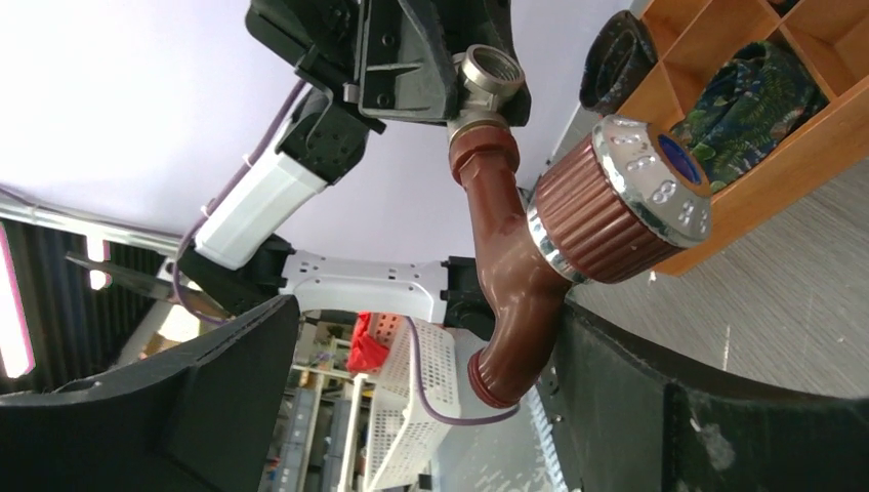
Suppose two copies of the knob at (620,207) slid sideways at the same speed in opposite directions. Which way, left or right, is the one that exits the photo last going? left
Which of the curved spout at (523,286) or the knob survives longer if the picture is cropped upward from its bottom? the knob
